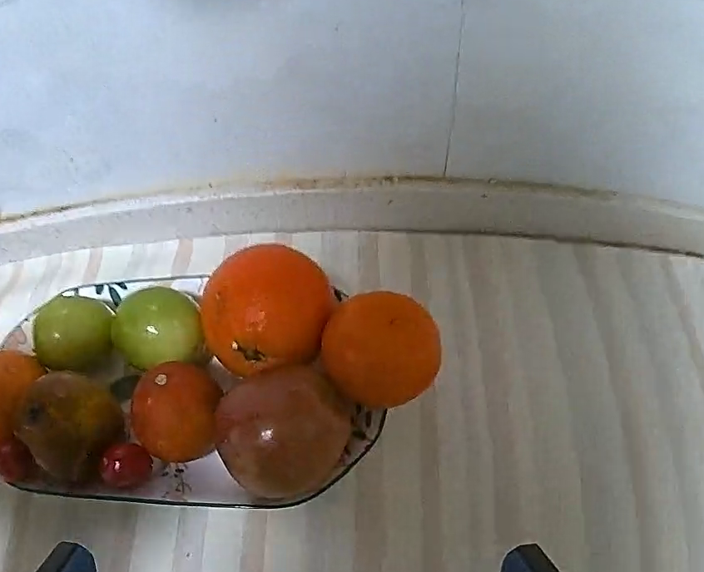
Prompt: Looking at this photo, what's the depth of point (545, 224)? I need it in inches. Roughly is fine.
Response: 15 inches

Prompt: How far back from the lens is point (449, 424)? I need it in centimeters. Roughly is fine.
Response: 30 centimeters

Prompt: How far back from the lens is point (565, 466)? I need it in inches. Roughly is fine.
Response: 11 inches

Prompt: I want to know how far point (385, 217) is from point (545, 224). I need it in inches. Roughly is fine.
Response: 5 inches

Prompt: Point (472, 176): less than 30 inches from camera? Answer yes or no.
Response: Yes

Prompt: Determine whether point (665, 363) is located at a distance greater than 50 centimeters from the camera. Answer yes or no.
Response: No

